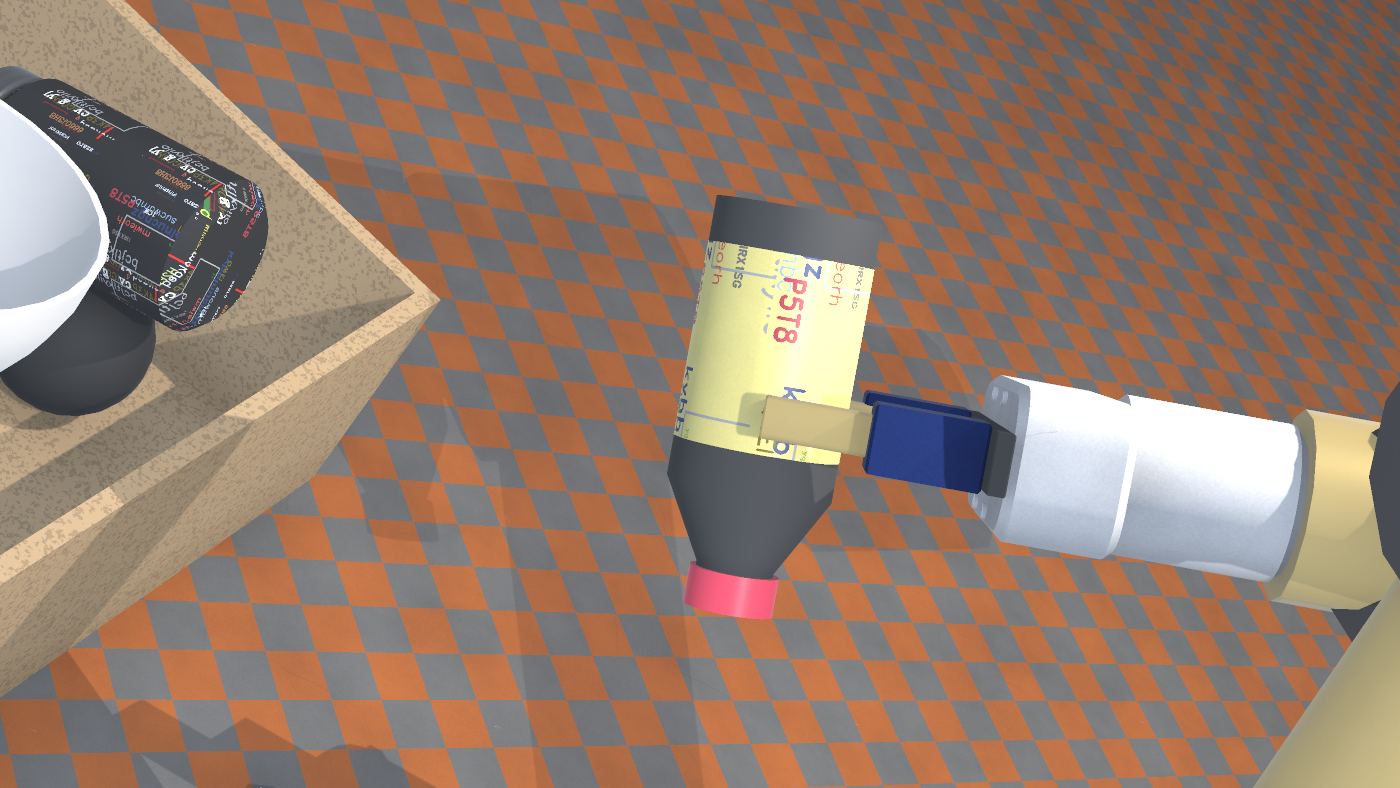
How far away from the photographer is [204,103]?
0.99 m

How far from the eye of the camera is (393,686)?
100.1cm

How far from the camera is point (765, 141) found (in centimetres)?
145.9

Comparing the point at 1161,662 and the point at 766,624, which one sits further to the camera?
the point at 1161,662

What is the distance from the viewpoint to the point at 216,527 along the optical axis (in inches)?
38.23

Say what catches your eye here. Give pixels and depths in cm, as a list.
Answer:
- bottle (746, 353): 76.3 cm

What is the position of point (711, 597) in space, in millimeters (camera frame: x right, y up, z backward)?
(4, -66, -779)

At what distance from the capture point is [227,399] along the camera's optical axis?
1050mm

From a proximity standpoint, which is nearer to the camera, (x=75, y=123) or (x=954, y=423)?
(x=954, y=423)

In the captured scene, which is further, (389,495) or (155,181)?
(389,495)

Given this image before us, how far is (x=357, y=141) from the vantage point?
1.23 meters

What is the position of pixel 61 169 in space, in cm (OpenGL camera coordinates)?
(-23.5, 8.3, -88.2)

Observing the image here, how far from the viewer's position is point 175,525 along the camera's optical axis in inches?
35.74

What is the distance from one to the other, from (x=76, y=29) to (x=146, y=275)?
0.16 metres

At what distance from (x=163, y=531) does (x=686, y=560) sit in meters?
0.33

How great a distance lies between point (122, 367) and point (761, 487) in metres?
0.32

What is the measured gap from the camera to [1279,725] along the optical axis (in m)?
1.35

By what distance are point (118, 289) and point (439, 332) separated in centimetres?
26.6
